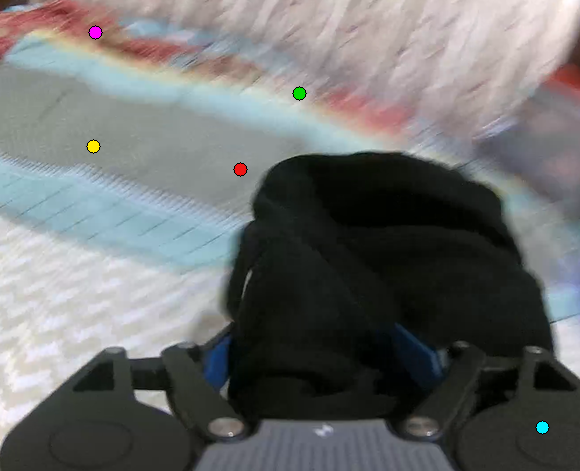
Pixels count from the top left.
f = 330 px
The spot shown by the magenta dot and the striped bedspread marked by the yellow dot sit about 54.2 cm from each other.
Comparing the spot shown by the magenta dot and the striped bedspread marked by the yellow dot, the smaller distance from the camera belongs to the striped bedspread marked by the yellow dot.
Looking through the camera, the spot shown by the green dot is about 65.6 cm away.
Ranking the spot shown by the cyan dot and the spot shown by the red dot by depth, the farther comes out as the spot shown by the red dot.
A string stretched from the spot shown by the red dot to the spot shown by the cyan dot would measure 43.4 cm.
